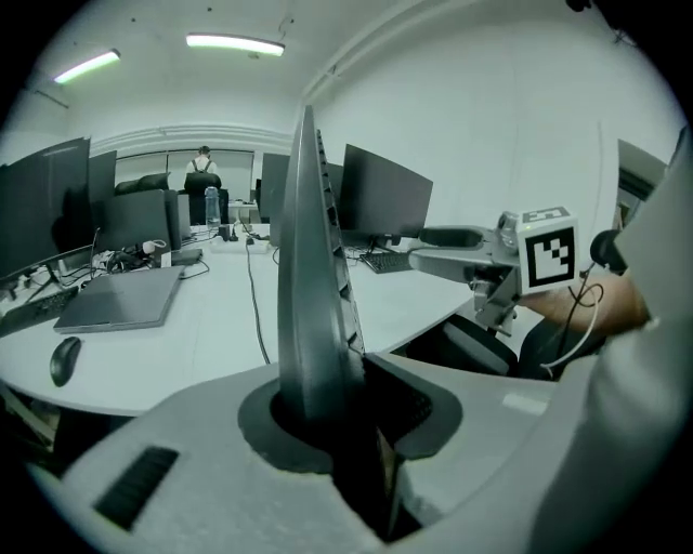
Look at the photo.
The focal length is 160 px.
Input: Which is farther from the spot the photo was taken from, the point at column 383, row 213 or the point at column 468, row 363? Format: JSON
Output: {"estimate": "point at column 383, row 213"}
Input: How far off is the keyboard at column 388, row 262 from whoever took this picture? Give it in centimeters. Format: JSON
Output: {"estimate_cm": 70.1}
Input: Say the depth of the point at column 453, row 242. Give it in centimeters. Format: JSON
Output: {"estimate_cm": 23.7}
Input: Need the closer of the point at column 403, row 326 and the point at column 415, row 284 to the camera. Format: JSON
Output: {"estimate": "point at column 403, row 326"}
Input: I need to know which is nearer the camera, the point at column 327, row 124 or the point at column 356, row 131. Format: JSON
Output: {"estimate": "point at column 356, row 131"}
